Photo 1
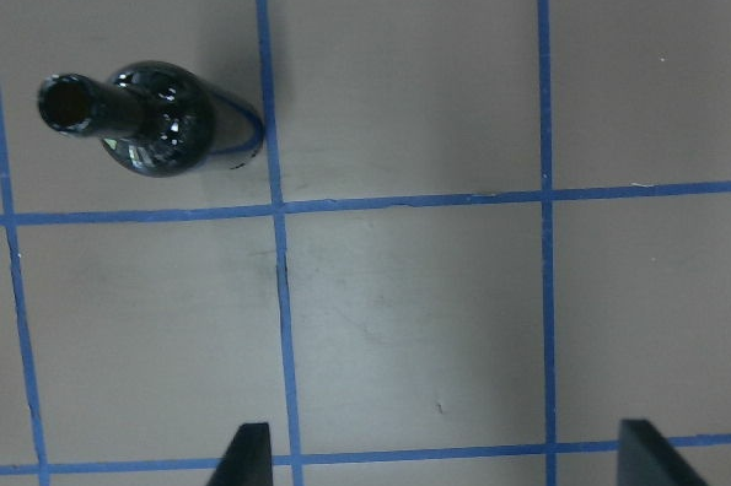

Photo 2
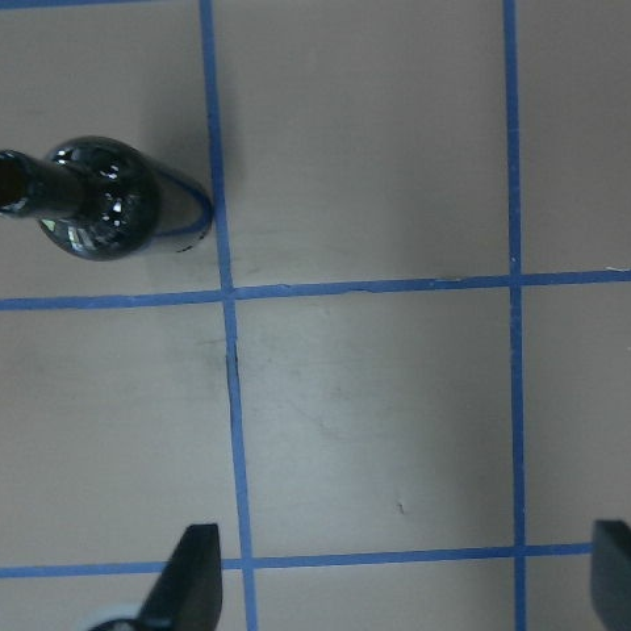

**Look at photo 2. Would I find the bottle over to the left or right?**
Left.

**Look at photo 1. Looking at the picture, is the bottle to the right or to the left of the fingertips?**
Left.

